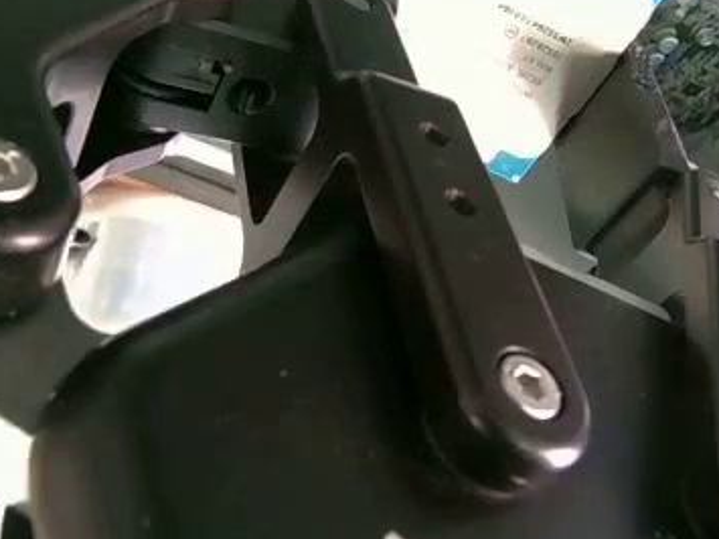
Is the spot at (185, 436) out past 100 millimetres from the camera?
no
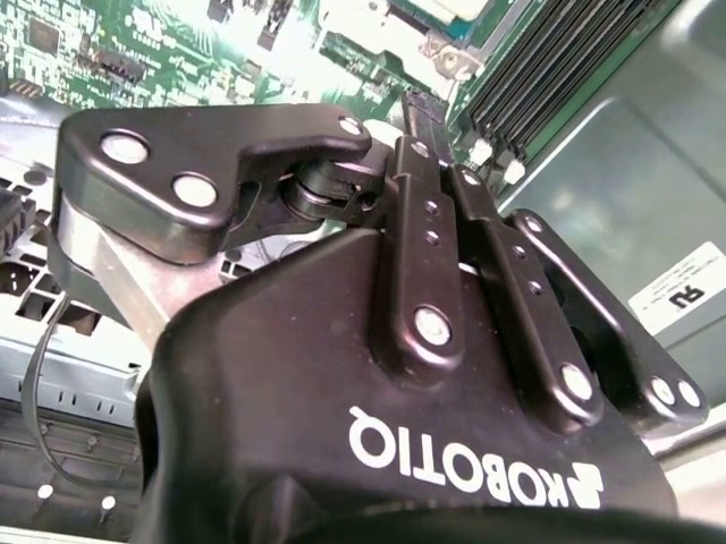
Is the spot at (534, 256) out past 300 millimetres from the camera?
no
